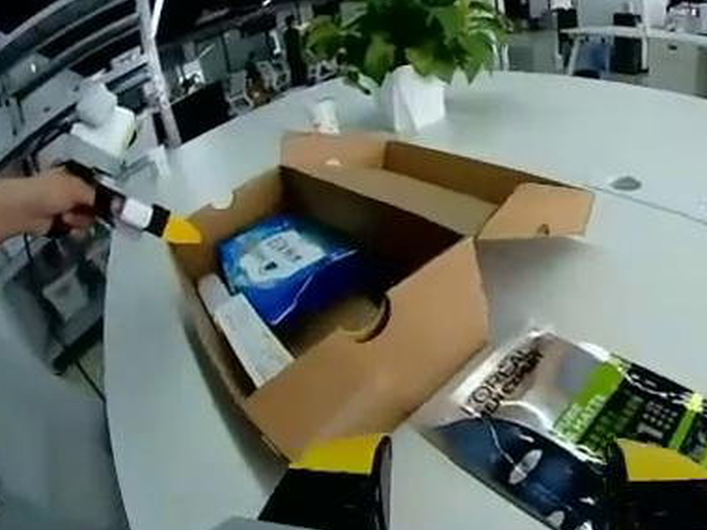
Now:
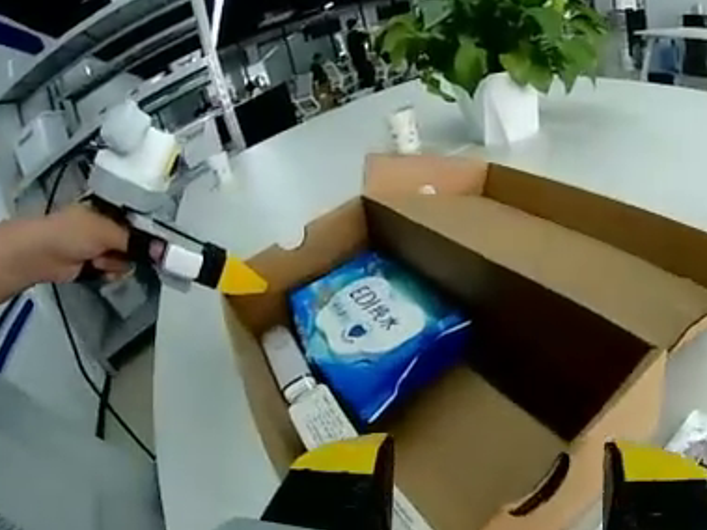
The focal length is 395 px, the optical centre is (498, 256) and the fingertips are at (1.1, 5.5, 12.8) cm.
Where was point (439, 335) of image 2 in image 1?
[331, 261]
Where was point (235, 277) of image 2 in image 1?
[177, 229]
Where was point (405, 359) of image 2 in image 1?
[303, 278]
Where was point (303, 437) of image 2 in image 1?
[225, 332]
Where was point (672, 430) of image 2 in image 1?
[514, 329]
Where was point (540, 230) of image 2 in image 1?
[428, 189]
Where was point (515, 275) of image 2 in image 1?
[382, 204]
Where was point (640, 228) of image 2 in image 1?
[480, 176]
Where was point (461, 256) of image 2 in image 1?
[348, 199]
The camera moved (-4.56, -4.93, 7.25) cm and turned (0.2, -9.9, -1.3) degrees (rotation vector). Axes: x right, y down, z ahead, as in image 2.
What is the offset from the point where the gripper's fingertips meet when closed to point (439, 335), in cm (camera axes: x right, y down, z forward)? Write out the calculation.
In image 1: (331, 261)
Lens distortion: small
With the camera's turn undone = (331, 261) rotated by (-0.2, 9.9, 1.3) degrees = (407, 259)
Parallax in y = 259 - 335 = -76 px
Pixels from centre = 259 - 256 = 3 px
Depth = (focal length * move down - pixels from centre * move ahead) / parallax = (395 * (-4.93) - 3 * 7.25) / (-76) = (-1947.35 - 21.75) / (-76) = -1969.1 / (-76) = 25.9 cm
Right of the camera: about -4.0 cm
Down from the camera: about 5.3 cm
Offset = (right, down, depth) - fingertips = (-4.0, 5.3, 25.9) - (1.1, 5.5, 12.8) = (-5.1, -0.2, 13.1) cm
Would the fingertips close on that exact spot? no
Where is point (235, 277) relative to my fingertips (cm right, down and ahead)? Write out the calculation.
In image 1: (177, 229)
Lens distortion: too large to triangulate
Depth by eye: about 26.9 cm
Right of the camera: about -21.3 cm
Down from the camera: about 1.7 cm
Offset = (right, down, depth) - fingertips = (-21.3, 1.7, 26.9) - (1.1, 5.5, 12.8) = (-22.4, -3.8, 14.1) cm
Would the fingertips close on that exact spot? no
